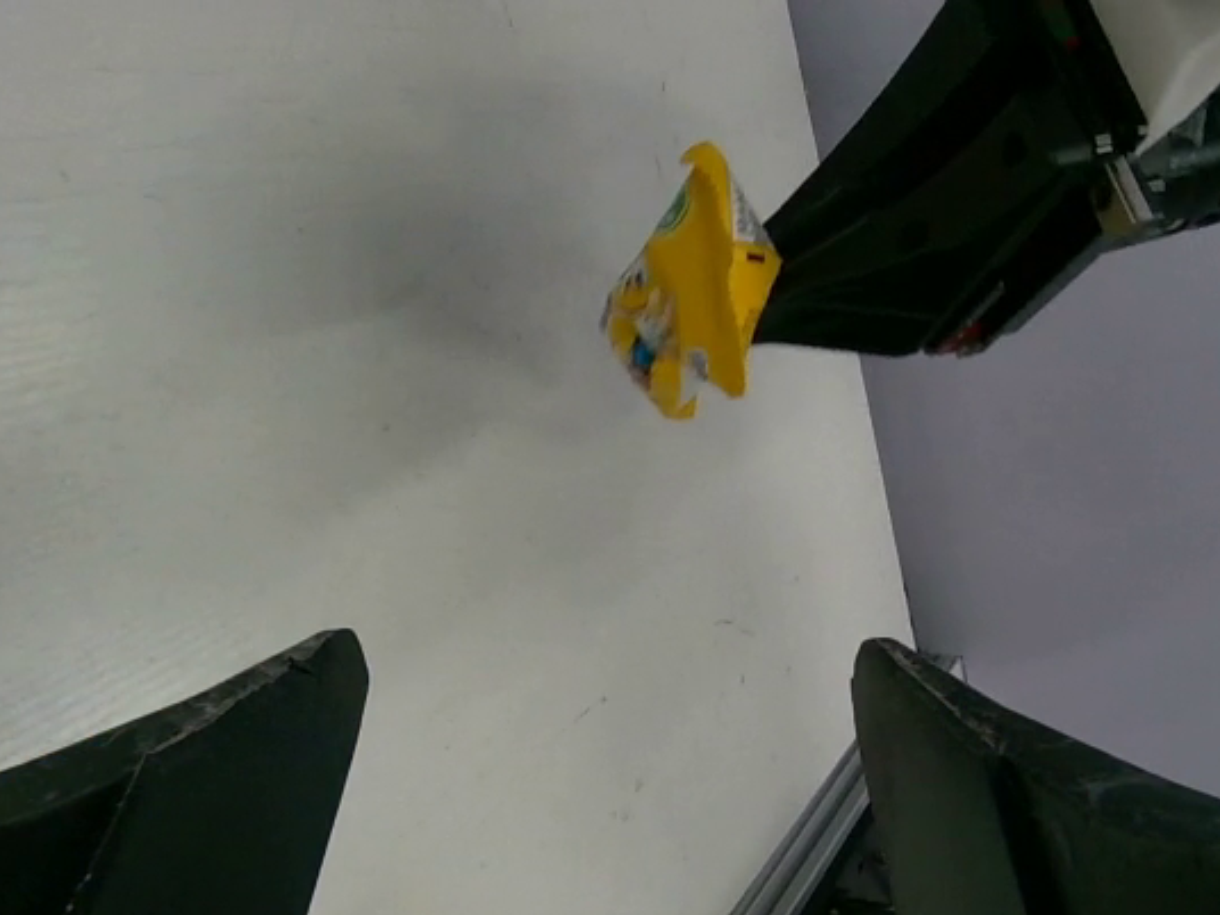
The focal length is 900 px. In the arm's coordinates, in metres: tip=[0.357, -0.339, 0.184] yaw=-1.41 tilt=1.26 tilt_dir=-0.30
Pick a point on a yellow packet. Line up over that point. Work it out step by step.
Yellow packet: at (681, 317)
Spot straight below the gripper: (149, 662)
Gap right in the image ≈ 0.072 m
Gap up in the image ≈ 0.092 m
Image right, in the arm's axes = (cos(yaw), sin(yaw)) = (cos(-1.41), sin(-1.41)) = (0.160, -0.987)
Image up, in the arm's axes = (-sin(yaw), cos(yaw)) = (0.987, 0.160)
Move = gap right × image right + gap up × image up = 0.072 × (0.160, -0.987) + 0.092 × (0.987, 0.160) = (0.102, -0.056) m
New position = tip + move = (0.357, -0.339) + (0.102, -0.056) = (0.459, -0.395) m
Length of the move = √(0.102² + (-0.056)²) = 0.116 m
Lined up to begin with (within 0.02 m)? 0.116 ≥ 0.02, so no
